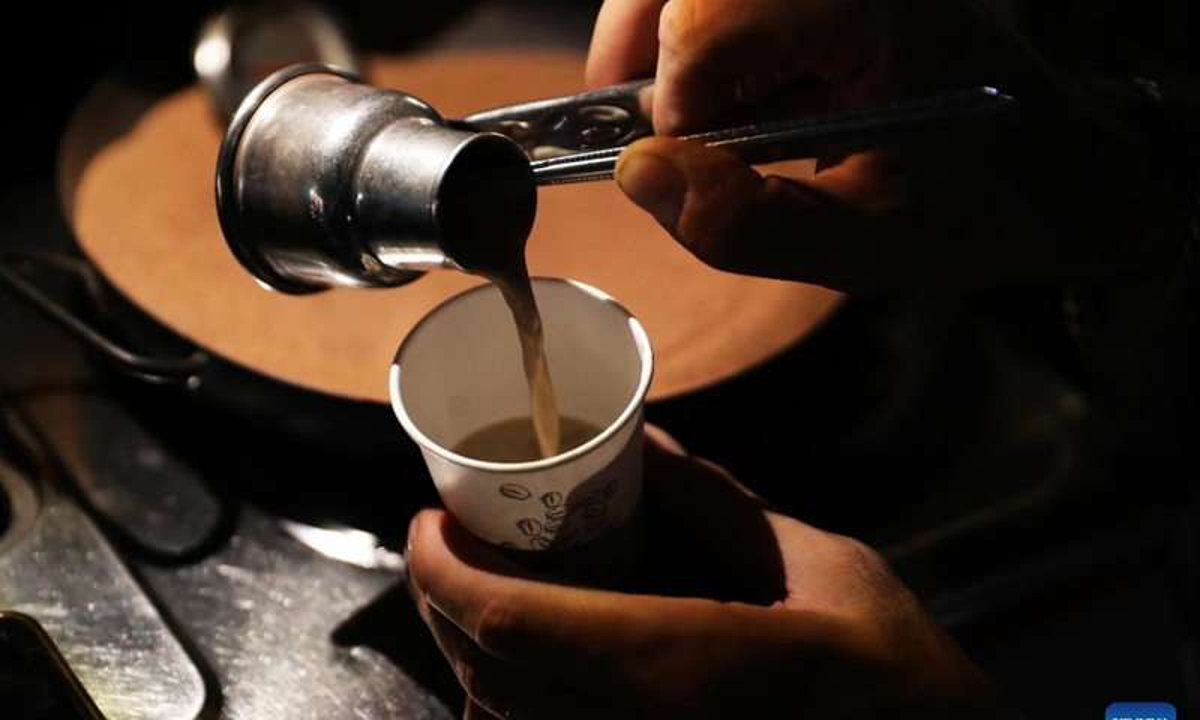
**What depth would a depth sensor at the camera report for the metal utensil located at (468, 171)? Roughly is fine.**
41 cm

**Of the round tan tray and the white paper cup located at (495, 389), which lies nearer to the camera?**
the white paper cup

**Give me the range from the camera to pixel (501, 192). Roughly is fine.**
42 cm

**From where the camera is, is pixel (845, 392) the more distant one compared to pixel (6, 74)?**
no

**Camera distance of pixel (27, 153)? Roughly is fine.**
70 cm

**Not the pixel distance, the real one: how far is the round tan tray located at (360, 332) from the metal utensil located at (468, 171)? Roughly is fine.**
19 cm

